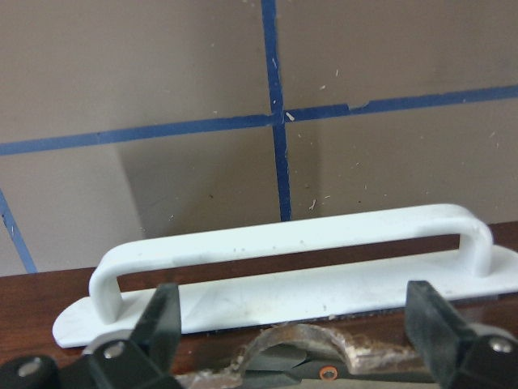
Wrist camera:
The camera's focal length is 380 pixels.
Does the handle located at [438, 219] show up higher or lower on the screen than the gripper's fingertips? In the 2D image, the handle located at [438, 219] appears higher than the gripper's fingertips.
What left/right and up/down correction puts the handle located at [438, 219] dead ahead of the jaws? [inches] Move 2.7 inches right and 0.9 inches up.
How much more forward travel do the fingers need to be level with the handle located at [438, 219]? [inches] 1.0 inches.
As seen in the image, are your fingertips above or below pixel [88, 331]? In the image, the fingertips are above pixel [88, 331].
